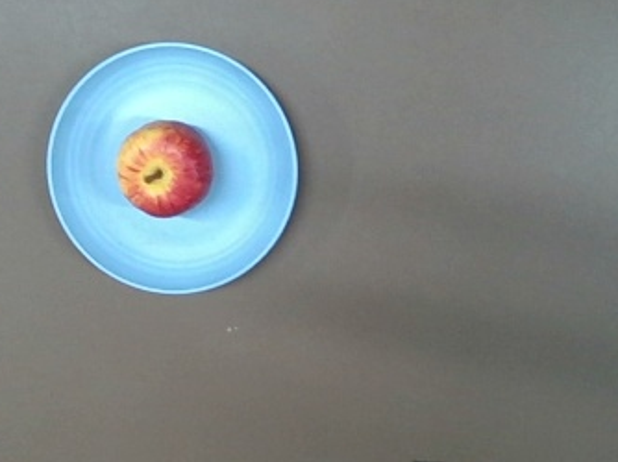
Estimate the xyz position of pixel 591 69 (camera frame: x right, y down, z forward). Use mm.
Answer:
(219, -126, 580)

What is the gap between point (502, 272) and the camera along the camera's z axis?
0.609m

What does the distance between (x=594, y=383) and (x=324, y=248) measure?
0.843 feet

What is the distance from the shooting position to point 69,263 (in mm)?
600

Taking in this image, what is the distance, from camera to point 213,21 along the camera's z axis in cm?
56.6

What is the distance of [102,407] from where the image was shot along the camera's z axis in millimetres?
625

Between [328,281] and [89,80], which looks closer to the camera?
[89,80]

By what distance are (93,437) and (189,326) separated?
139 millimetres

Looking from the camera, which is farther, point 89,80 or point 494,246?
point 494,246

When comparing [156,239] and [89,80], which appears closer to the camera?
[89,80]

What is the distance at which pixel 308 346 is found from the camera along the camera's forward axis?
2.025 ft

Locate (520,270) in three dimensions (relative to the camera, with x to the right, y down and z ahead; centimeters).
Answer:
(17.3, 3.3, 60.9)

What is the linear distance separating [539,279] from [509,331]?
1.96 inches

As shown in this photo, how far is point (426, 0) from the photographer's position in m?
0.568

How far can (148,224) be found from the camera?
23.13 inches

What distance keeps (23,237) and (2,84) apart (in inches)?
5.10

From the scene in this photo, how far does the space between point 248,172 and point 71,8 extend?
19.5 centimetres

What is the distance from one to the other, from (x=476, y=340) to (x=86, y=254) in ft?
1.096

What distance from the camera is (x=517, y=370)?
625mm

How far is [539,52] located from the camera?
1.892 ft

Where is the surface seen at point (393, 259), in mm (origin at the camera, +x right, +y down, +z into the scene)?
(69, 24, 605)
